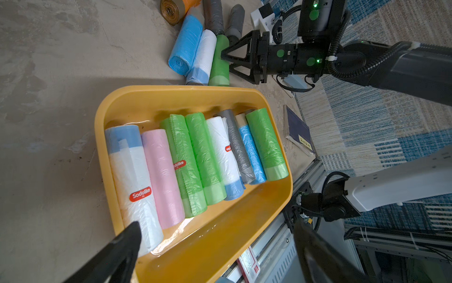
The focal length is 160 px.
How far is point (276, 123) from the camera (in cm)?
53.0
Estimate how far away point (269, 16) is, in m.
0.341
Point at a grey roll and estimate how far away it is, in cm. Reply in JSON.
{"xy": [237, 146], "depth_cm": 32.0}
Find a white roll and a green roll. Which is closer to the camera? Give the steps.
White roll: pixel (124, 145), depth ≈ 19.4 cm
Green roll: pixel (259, 123), depth ≈ 33.9 cm
Compare the depths: 19.4 < 33.9
Closer: white roll
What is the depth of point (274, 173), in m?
0.327
